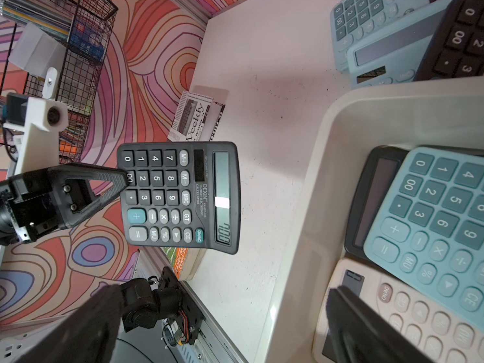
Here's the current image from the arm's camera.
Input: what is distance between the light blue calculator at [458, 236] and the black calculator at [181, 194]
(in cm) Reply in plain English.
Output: My estimate is 26cm.
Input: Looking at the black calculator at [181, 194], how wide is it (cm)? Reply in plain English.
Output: 15cm wide.
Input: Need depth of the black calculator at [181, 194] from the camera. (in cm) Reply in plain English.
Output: The depth is 26cm.
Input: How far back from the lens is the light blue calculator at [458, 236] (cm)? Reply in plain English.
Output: 18cm, roughly.
